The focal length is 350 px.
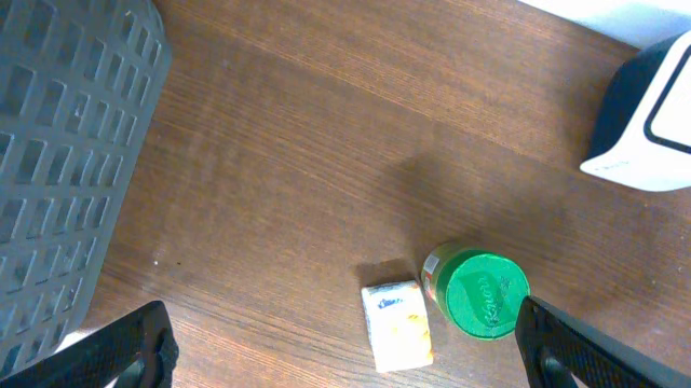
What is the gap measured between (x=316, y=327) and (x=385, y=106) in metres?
0.232

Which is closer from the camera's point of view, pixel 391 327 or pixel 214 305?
pixel 391 327

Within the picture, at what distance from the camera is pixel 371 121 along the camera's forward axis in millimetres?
355

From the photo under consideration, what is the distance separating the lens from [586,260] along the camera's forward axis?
13.96 inches

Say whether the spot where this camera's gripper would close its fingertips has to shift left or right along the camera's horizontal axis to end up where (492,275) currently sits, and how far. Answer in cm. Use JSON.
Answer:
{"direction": "right", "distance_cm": 11.4}

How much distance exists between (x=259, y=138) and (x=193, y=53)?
11.0 cm

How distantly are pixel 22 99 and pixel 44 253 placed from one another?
117mm

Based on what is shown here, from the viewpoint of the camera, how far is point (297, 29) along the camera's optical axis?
1.169 ft

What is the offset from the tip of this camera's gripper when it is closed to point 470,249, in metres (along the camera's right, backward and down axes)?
(0.102, -0.191, 0.011)

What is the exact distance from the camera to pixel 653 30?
1.103ft

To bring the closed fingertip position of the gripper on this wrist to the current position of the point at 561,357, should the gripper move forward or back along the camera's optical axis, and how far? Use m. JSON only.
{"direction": "back", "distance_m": 0.019}

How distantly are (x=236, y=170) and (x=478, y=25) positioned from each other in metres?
0.290

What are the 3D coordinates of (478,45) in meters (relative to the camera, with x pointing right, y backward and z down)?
(0.137, -0.360, -0.154)

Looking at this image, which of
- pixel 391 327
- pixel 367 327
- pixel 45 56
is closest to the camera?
pixel 45 56

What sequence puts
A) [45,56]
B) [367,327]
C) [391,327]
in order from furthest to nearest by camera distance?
[367,327] > [391,327] > [45,56]

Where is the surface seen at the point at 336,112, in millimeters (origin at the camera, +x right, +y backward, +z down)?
(-10, -354, -83)

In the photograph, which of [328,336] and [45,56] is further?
[328,336]

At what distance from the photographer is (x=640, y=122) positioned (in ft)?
0.949

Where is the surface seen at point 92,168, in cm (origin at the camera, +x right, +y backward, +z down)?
(-19.6, -26.9, -2.0)

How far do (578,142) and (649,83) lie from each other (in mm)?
83

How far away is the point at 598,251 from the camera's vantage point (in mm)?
355

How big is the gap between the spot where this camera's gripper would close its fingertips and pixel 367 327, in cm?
26.5

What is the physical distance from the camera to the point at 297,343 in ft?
1.134

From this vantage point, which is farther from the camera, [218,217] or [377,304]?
[218,217]

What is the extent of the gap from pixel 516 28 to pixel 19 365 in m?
0.523

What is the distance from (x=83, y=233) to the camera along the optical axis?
0.943ft

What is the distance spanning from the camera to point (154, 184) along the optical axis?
348 millimetres
